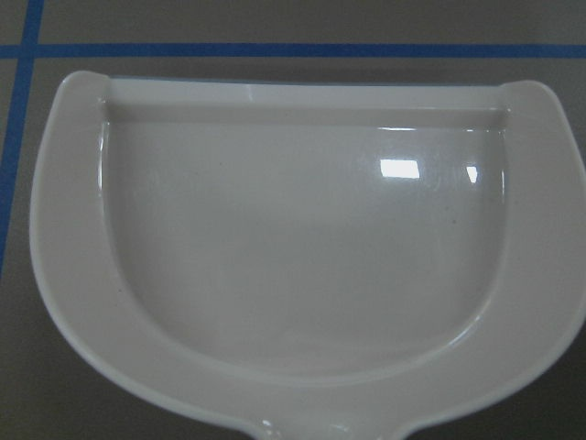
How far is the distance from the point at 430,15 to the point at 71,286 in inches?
10.46

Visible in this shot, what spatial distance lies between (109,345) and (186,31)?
0.193 m

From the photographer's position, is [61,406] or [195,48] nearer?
[61,406]

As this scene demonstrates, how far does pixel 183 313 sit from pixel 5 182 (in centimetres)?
12.9

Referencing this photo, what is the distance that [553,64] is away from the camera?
0.270m

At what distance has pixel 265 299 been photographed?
0.219 m

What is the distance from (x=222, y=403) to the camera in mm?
180

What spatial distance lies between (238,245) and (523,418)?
0.170 metres

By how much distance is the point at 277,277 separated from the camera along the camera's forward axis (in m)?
0.222

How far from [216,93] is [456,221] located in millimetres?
149

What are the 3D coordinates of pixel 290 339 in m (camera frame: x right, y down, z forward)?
(-0.001, 0.059, 0.214)

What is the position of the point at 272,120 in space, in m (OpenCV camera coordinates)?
(-0.012, -0.057, 0.239)

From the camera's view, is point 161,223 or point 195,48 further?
point 195,48

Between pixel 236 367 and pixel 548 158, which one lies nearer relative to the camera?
pixel 236 367

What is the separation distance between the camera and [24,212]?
236 mm

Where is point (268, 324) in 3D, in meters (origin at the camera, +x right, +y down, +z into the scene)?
(-0.013, 0.052, 0.216)

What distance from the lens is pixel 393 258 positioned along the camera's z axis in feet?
0.739

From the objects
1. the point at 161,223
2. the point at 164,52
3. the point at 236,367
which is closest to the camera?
the point at 236,367

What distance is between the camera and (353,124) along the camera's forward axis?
24.1 centimetres

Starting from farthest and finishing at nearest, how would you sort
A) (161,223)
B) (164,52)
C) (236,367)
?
(164,52) → (161,223) → (236,367)

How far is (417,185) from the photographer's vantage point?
23.5cm

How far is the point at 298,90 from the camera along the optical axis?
0.237 meters

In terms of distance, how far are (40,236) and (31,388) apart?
0.258 ft
